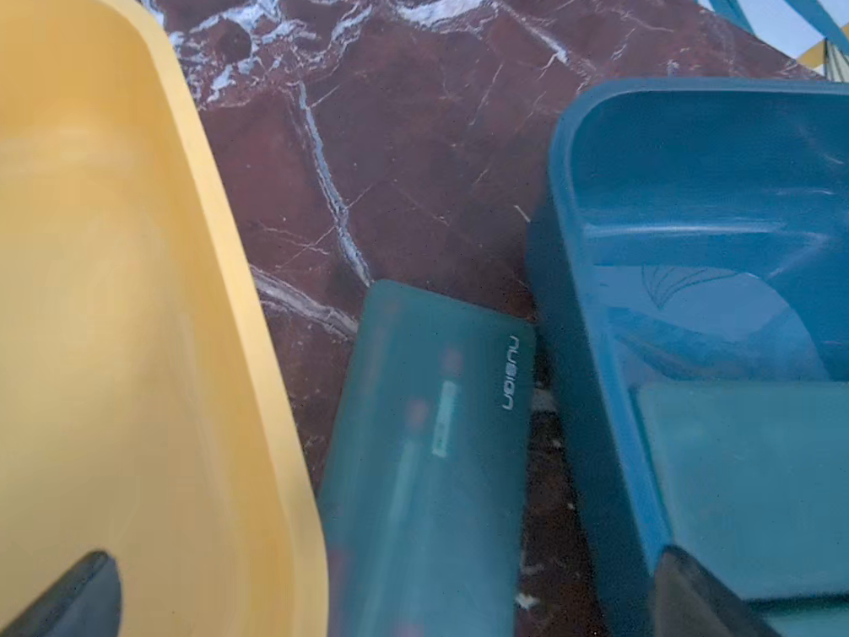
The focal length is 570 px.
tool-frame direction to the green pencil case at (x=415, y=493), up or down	Down.
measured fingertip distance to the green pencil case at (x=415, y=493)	9.8 centimeters.
